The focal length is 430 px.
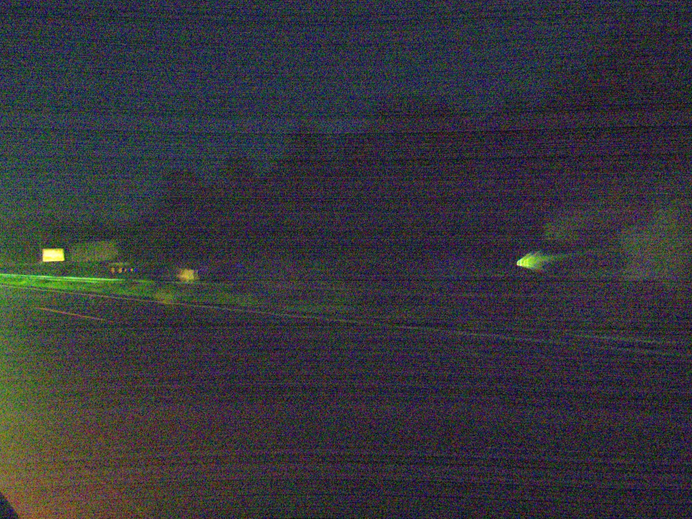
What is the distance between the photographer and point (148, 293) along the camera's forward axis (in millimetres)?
20252

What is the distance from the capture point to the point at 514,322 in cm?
1047

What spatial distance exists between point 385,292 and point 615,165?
956 inches

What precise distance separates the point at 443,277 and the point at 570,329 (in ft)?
10.8

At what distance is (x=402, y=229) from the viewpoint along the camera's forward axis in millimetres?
38134

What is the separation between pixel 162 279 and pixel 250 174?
3809cm

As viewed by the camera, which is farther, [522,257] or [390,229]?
[390,229]

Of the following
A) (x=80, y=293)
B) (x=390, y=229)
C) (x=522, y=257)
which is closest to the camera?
(x=80, y=293)

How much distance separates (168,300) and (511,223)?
2621 cm

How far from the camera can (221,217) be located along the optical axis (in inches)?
2166

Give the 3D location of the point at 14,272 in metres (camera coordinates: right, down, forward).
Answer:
(-30.37, 1.17, 37.20)

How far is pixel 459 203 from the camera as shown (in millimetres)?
35719

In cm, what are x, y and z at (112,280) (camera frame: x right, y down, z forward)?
(-1393, 118, 2472)

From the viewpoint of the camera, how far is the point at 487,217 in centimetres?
3556

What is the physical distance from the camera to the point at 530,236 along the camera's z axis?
3310cm

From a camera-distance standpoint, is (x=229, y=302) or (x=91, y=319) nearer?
(x=91, y=319)

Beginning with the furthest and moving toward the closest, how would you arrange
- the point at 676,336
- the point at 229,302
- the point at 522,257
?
the point at 522,257 → the point at 229,302 → the point at 676,336

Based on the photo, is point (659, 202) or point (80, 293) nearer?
point (80, 293)

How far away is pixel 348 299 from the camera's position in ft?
42.7

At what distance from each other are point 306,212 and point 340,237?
203 inches

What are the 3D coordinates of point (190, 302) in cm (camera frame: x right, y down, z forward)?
(-608, 165, 1642)

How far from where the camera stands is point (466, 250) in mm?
36456

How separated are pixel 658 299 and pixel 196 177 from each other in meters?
70.1
